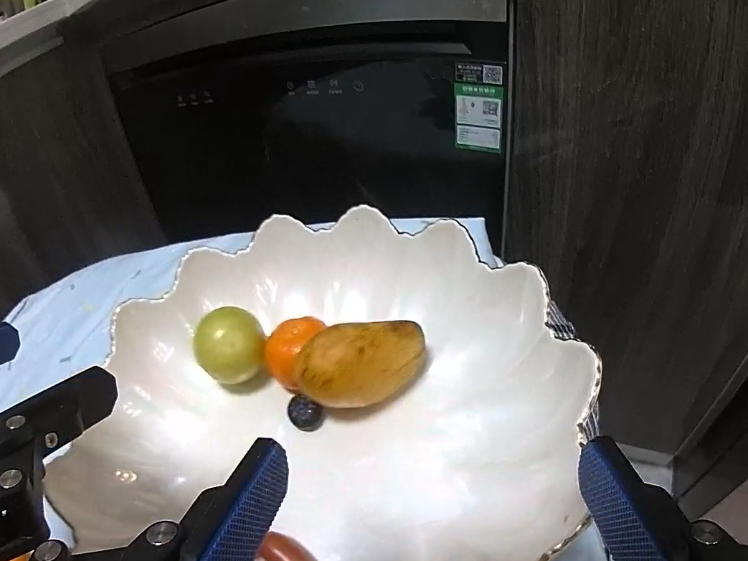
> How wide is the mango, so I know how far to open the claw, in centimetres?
4.4
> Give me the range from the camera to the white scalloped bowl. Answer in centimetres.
20.7
